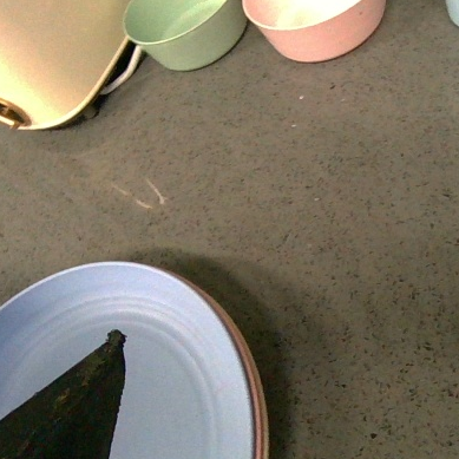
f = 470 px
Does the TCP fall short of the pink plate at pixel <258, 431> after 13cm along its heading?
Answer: no
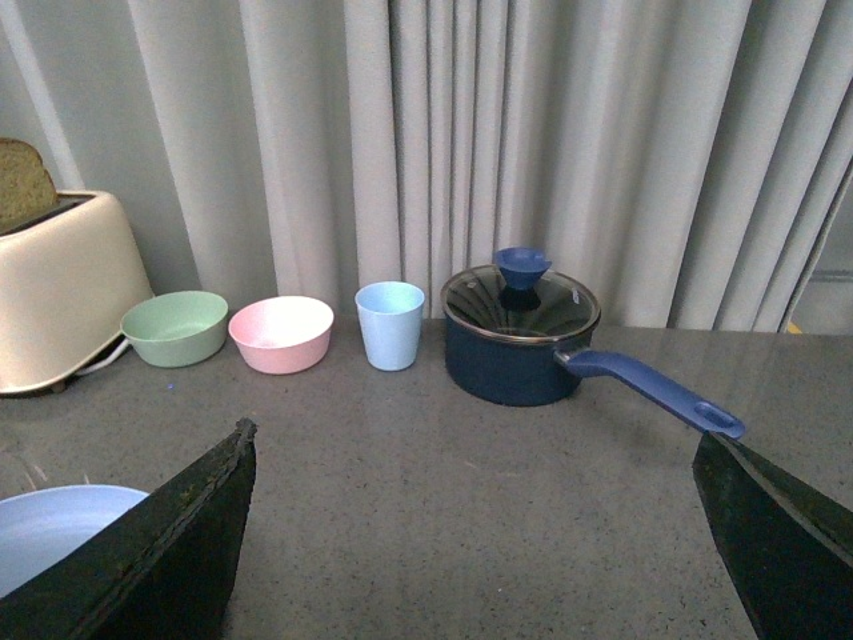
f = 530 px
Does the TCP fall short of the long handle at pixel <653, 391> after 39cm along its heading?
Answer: no
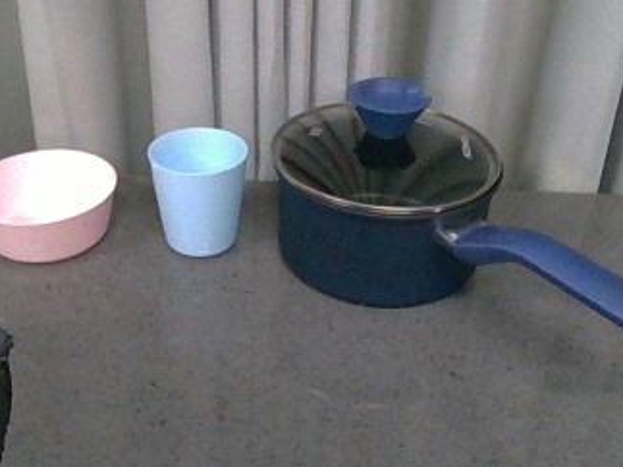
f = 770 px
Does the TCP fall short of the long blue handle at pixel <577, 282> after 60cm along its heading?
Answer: no
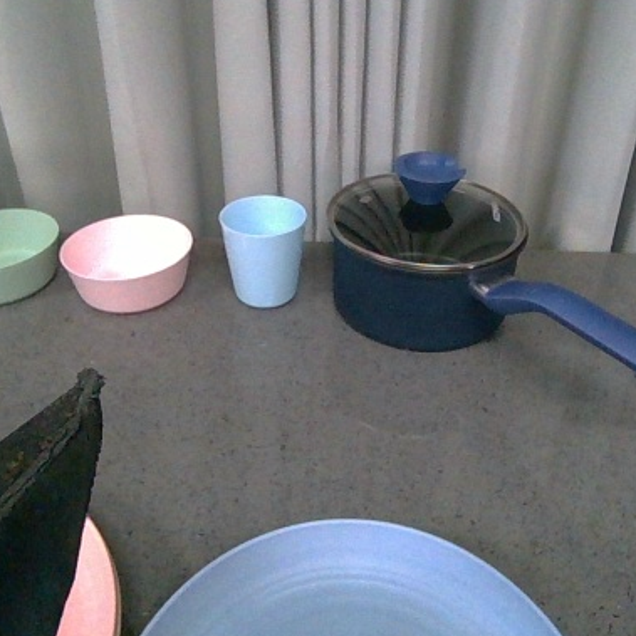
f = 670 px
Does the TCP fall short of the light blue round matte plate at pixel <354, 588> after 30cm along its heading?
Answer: no
